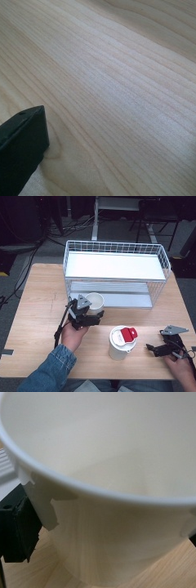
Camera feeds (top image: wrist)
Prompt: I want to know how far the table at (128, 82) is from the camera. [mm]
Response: 111 mm

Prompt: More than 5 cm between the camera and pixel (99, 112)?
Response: yes

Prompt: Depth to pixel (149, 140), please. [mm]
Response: 93 mm

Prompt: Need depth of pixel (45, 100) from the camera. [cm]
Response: 11.0 cm

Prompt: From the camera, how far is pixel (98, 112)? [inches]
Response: 4.1 in

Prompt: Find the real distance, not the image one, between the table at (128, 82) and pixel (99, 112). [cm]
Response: 2.7 cm

